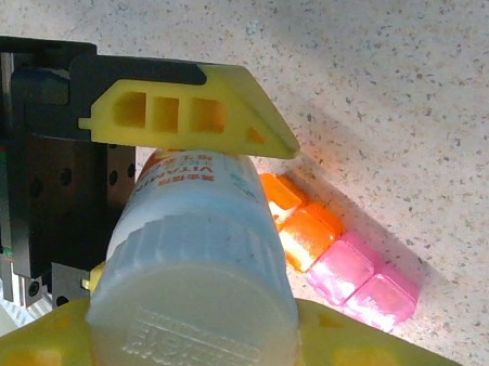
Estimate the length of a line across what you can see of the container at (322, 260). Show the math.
Real span: about 3.9 cm
Edge pixels: (307, 279), (346, 233)
Apparent span = sqrt((346 - 307)^2 + (279 - 233)^2) = 60 px
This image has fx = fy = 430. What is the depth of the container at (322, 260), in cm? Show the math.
Distance = focal length * real span / apparent span = 430 * 3.9 / 60 = 27.9 cm
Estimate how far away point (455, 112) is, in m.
0.229
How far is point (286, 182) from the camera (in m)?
0.282
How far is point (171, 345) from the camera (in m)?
0.078
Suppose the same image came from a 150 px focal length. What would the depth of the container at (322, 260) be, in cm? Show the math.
Distance = focal length * real span / apparent span = 150 * 3.9 / 60 = 9.8 cm
